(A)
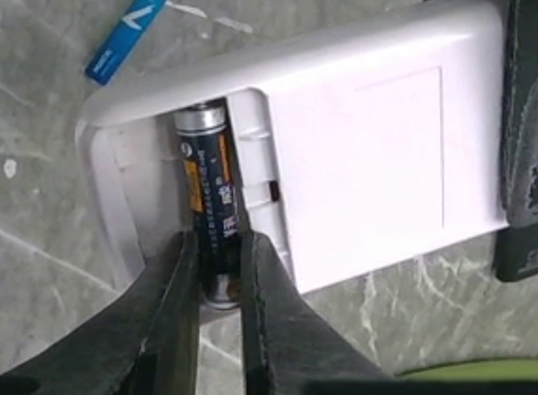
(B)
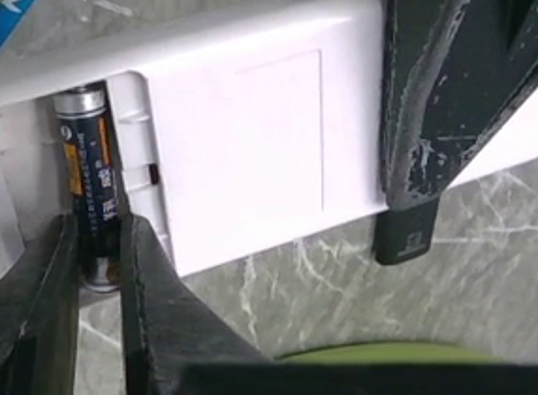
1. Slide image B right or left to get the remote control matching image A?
right
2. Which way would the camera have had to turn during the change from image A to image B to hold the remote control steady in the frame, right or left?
left
